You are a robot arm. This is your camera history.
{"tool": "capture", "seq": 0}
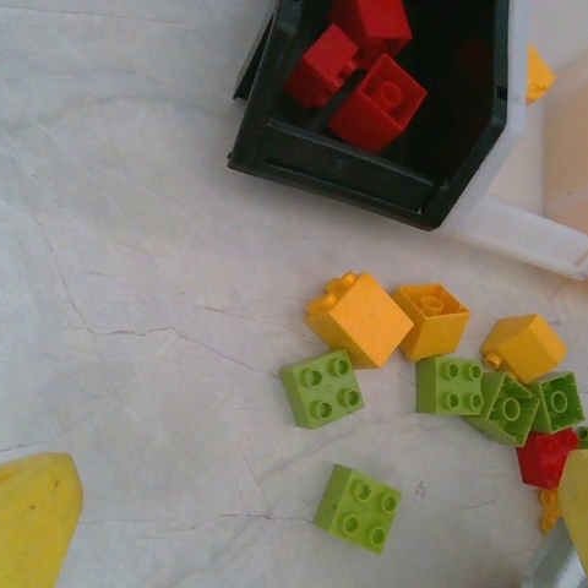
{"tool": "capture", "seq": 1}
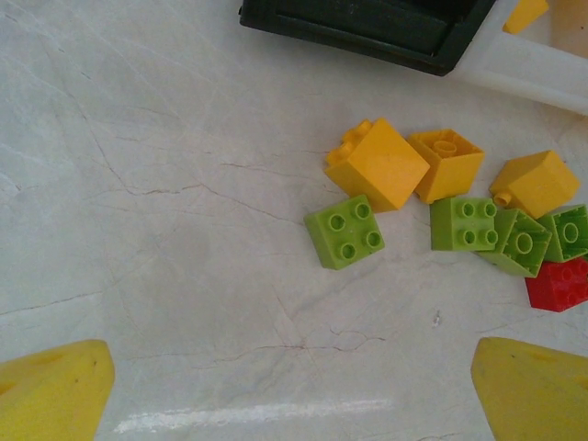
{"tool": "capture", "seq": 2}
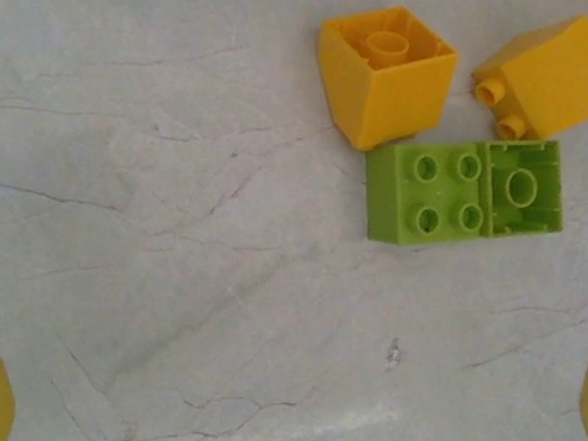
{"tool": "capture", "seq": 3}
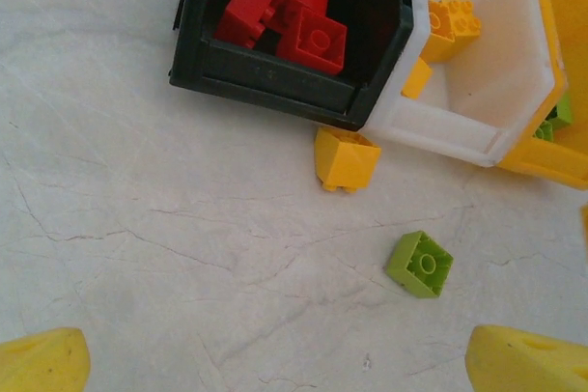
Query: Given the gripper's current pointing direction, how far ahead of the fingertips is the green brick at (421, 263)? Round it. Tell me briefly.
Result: 13 cm.
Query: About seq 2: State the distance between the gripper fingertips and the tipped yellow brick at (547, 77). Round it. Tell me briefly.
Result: About 15 cm from the tipped yellow brick at (547, 77).
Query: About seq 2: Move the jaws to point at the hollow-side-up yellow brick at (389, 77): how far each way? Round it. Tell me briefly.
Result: It needs 3 cm to the right and 2 cm up.
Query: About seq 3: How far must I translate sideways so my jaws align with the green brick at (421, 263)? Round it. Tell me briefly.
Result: Roughly 10 cm to the right.
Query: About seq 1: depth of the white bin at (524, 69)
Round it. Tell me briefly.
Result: Close to 21 cm.
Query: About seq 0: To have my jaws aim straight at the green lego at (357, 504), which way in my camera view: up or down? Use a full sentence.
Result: It has to go down to point at the green lego at (357, 504).
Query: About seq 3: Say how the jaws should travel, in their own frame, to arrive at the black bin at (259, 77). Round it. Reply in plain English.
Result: To get to the black bin at (259, 77): 1 cm to the left, 4 cm up and 15 cm forward.
